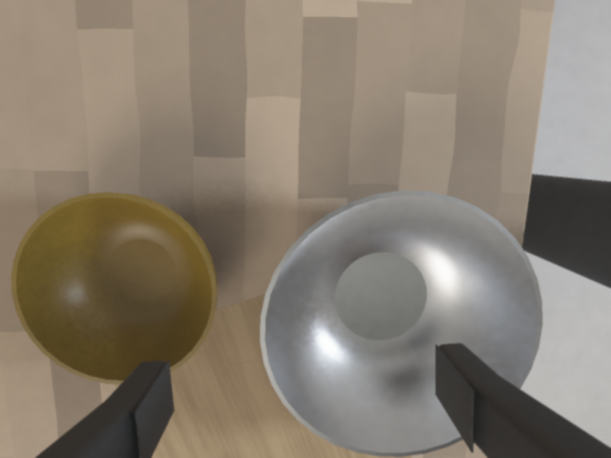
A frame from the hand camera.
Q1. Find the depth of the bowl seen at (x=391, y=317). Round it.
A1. about 12 in

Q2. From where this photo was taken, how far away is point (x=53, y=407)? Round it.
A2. about 13 in

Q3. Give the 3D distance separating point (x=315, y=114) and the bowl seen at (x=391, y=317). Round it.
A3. about 6 in

